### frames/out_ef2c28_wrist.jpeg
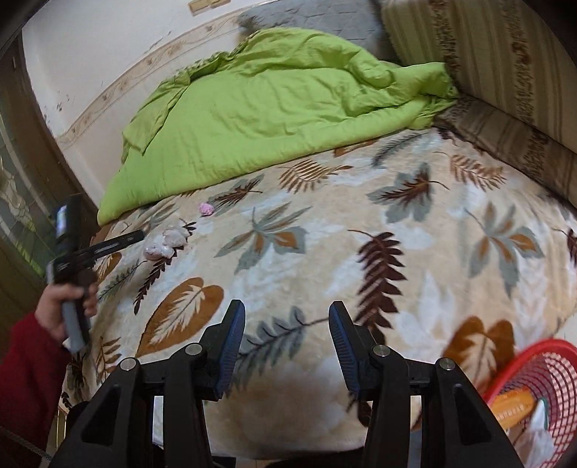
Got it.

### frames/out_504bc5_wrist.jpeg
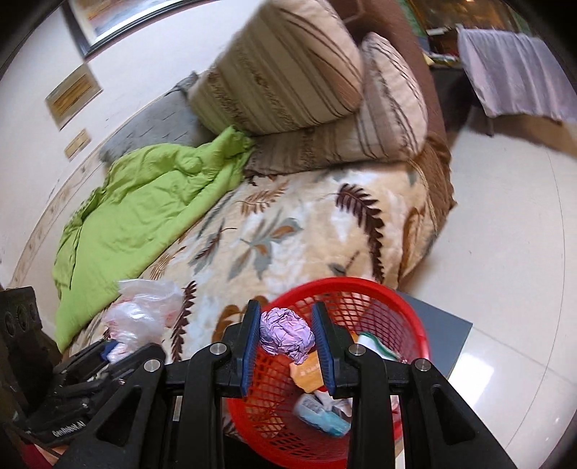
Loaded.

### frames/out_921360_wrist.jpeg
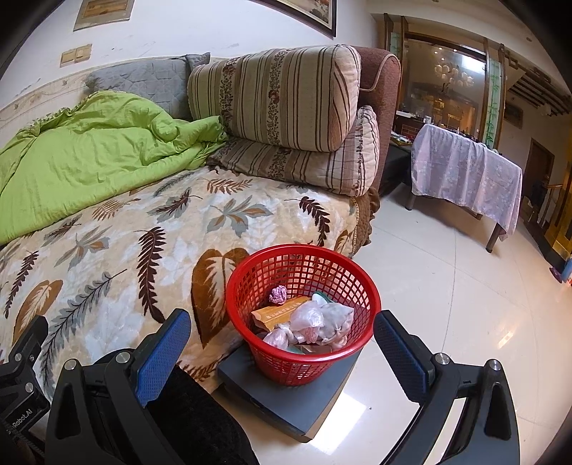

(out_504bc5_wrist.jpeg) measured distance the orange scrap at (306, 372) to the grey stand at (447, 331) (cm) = 23.5
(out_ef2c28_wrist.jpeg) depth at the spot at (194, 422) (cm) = 4.1
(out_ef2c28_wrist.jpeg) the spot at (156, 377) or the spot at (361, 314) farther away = spot at (361, 314)
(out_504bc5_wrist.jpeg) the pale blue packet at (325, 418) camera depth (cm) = 20.4
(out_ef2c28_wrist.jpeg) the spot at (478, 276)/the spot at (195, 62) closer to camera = spot at (478, 276)
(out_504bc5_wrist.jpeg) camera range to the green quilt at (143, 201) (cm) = 74.1
